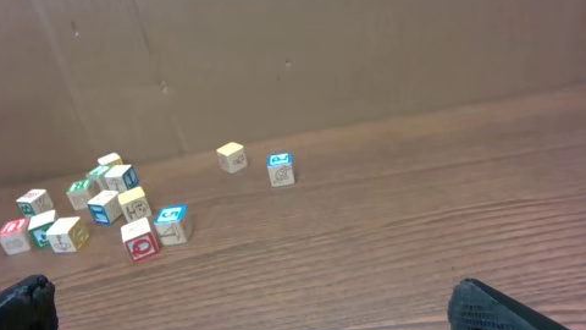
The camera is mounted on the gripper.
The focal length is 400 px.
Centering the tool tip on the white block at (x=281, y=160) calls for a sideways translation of 2.0 centimetres to the right.
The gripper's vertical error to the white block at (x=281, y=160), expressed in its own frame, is 13.8 centimetres down.
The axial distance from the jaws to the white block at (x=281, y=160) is 36.2 centimetres.
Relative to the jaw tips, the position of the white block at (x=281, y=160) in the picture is higher.
